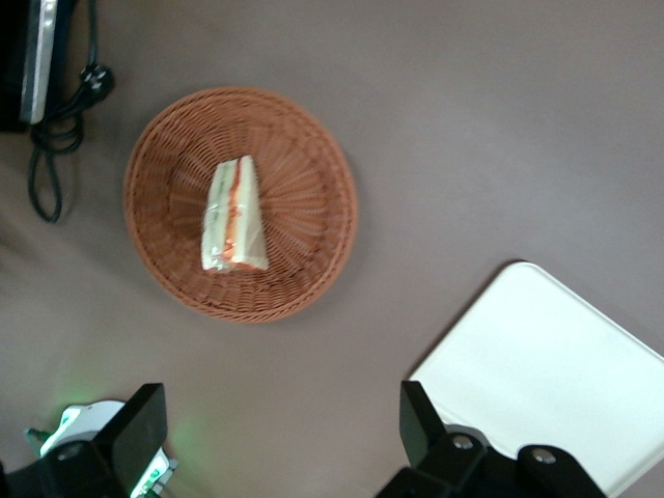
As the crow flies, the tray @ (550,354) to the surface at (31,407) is 82.4 centimeters.
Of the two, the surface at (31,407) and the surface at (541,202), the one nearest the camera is the surface at (541,202).
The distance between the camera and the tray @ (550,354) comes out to 57.3 centimeters.
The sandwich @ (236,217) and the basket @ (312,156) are 12.7 centimeters apart.
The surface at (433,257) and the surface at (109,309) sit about 48.8 centimeters from each other.
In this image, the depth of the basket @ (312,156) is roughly 50.8 centimeters.
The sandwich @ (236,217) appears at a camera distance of 46.0 centimeters.
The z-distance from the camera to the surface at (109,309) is 60.9 centimeters.
